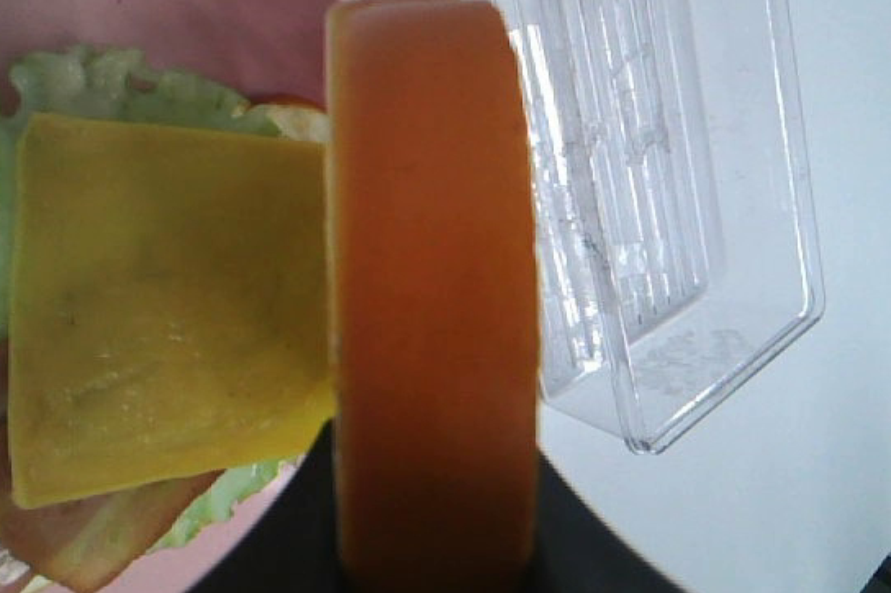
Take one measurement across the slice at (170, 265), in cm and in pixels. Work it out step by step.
Actual span ≈ 7.9 cm
Edge pixels: (170, 126), (170, 477)
Apparent span = 477 - 126 = 351 px
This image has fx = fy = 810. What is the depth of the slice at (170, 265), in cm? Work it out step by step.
Distance from the camera = focal length × actual span / apparent span = 810 × 7.9 / 351 = 18.2 cm
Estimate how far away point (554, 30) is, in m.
0.25
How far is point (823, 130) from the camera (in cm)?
44.8
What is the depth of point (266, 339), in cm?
19.7
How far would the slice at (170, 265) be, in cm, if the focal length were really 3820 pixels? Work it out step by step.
Distance from the camera = focal length × actual span / apparent span = 3820 × 7.9 / 351 = 86.0 cm
